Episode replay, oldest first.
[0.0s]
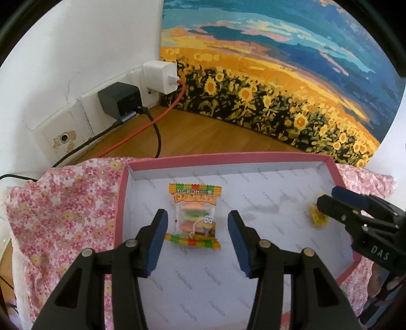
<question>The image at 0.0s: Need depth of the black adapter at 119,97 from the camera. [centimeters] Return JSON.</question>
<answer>{"result_cm": 16.1}</answer>
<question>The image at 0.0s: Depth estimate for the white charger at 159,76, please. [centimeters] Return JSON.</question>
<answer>{"result_cm": 21.0}</answer>
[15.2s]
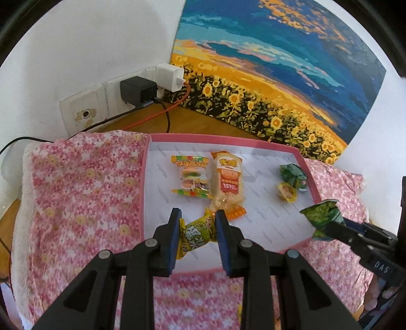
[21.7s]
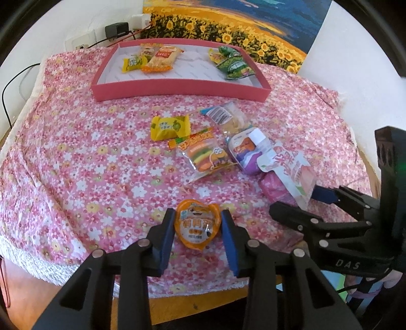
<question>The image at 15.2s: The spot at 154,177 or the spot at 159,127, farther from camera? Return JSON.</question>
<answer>{"result": "spot at 159,127"}</answer>
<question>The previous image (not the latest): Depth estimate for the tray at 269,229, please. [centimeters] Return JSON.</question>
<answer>{"result_cm": 19.5}</answer>
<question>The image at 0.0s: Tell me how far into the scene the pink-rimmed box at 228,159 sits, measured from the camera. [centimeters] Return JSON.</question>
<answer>{"result_cm": 16.2}</answer>
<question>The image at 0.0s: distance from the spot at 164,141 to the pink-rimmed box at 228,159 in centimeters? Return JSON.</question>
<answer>{"result_cm": 12.2}</answer>
